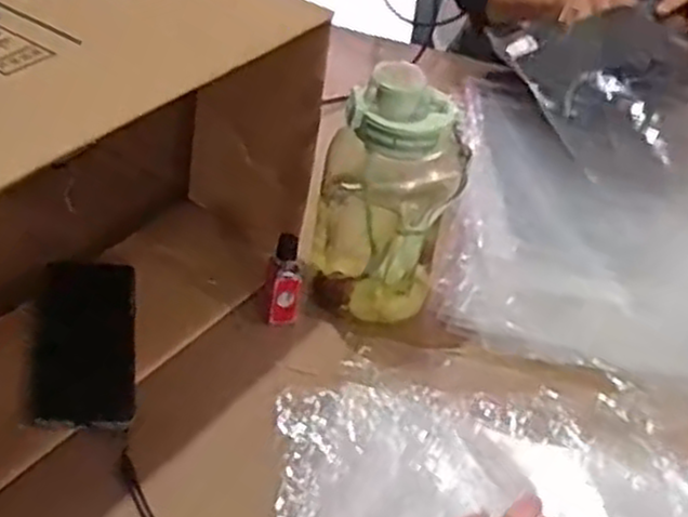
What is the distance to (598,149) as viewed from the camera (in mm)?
871

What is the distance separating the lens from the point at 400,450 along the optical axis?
2.011ft

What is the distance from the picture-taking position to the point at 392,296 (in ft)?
2.336

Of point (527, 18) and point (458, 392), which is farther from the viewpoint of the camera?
point (527, 18)

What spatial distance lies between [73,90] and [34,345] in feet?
0.718

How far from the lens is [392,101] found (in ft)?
2.081

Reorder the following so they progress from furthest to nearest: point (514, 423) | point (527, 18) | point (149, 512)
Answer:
point (527, 18)
point (514, 423)
point (149, 512)

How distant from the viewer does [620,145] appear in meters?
0.859

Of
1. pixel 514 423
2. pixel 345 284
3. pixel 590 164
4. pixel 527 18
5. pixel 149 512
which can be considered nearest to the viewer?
pixel 149 512

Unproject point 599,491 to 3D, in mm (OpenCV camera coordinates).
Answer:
(181, 169, 622)

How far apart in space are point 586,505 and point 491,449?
74mm

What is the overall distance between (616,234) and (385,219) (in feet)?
0.827

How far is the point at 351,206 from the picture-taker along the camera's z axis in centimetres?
75.7

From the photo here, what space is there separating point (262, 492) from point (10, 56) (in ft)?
1.140

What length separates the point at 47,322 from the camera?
2.089 feet

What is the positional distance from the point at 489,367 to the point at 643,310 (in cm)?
15.1

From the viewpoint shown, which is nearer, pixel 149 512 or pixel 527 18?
pixel 149 512

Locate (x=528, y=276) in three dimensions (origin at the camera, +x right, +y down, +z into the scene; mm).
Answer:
(160, 18, 770)

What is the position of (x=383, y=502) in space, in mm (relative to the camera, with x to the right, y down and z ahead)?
(26, 169, 573)

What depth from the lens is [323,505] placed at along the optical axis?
564 mm

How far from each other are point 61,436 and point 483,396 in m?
0.331

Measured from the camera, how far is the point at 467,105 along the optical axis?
3.306ft

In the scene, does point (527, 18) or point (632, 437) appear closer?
point (632, 437)
